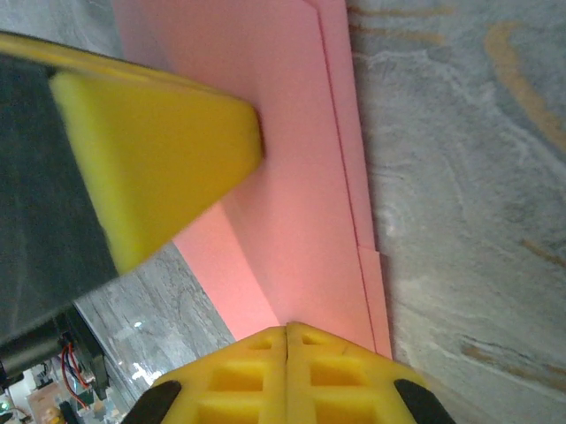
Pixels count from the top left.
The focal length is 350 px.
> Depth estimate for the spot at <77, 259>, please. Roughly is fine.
0.06 m
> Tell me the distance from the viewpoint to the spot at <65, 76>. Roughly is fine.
0.05 m
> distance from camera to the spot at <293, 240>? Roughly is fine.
0.08 m
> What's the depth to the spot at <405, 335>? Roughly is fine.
0.07 m
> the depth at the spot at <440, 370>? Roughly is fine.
0.06 m
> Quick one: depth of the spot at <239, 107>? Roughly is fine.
0.07 m
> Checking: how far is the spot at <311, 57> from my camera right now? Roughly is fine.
0.06 m
